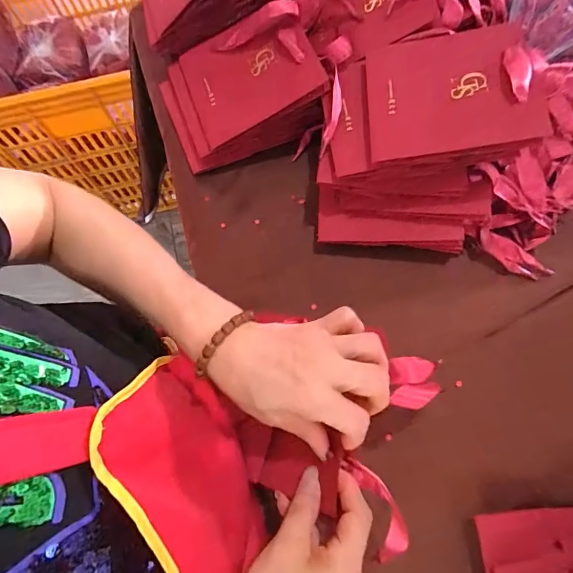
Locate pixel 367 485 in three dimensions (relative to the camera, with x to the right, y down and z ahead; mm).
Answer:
(57, 141, 269)

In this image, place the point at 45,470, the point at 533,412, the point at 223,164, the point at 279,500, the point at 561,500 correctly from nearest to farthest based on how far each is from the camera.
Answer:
the point at 45,470 → the point at 279,500 → the point at 561,500 → the point at 533,412 → the point at 223,164

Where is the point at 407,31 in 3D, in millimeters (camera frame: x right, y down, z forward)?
(122, -258, 384)

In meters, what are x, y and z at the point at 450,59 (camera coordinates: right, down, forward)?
(0.152, -0.210, 0.353)

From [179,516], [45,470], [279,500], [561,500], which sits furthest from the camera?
[561,500]

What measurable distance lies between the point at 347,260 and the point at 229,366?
19.9 cm

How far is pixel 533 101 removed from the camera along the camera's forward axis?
1.043ft

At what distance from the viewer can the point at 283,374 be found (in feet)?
0.772

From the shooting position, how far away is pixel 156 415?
0.237 m

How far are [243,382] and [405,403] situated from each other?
0.120 metres

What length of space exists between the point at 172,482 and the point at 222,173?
32.5 centimetres

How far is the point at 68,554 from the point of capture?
0.168 meters

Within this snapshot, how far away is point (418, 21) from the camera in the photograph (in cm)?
37.9

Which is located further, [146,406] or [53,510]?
[146,406]

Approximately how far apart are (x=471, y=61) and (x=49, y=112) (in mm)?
687

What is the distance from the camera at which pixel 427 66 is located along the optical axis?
1.187 ft

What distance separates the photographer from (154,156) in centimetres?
85.4

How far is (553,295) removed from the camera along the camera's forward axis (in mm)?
373

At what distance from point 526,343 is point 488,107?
22.0cm

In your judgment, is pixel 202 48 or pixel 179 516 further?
pixel 202 48

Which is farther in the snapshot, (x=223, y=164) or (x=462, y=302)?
(x=223, y=164)

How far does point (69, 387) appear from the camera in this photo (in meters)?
0.185

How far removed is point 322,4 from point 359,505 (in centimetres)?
49.3
